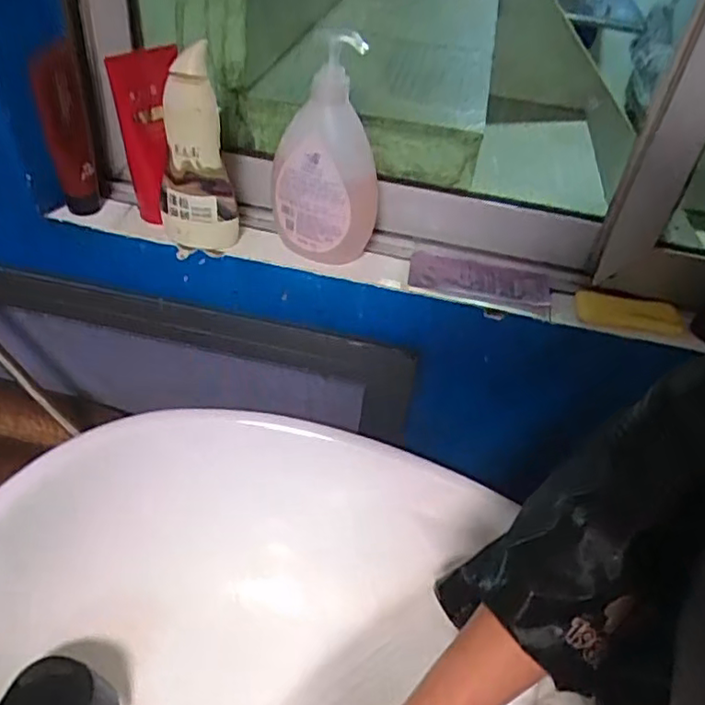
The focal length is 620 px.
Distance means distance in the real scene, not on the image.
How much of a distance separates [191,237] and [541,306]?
0.348 metres

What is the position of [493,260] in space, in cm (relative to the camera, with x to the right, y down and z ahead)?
(14.5, -9.4, 64.2)

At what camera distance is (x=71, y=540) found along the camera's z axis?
0.567m

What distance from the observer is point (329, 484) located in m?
0.625

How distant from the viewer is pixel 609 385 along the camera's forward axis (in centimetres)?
61.9

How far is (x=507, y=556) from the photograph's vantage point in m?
0.367

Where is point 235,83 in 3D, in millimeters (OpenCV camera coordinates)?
(-121, -277, 643)

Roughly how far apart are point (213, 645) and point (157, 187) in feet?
1.449

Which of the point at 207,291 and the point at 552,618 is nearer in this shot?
the point at 552,618

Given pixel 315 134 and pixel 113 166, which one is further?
pixel 113 166

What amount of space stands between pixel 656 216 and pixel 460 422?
277mm

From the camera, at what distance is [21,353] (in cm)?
75.8

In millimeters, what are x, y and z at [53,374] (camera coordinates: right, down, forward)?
(-371, 27, 777)

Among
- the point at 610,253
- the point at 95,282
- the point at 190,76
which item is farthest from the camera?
the point at 95,282

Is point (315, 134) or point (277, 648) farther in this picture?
point (277, 648)

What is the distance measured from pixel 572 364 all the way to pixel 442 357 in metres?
0.127

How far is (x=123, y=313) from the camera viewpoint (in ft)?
2.241

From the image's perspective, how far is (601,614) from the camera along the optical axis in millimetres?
341

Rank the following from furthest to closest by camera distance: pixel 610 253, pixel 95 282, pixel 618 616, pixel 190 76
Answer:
pixel 95 282 > pixel 610 253 > pixel 190 76 > pixel 618 616

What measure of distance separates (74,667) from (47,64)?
54.4 cm

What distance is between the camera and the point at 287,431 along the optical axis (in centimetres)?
63.5

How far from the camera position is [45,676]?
1.700ft

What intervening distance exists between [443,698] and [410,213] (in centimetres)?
44.6
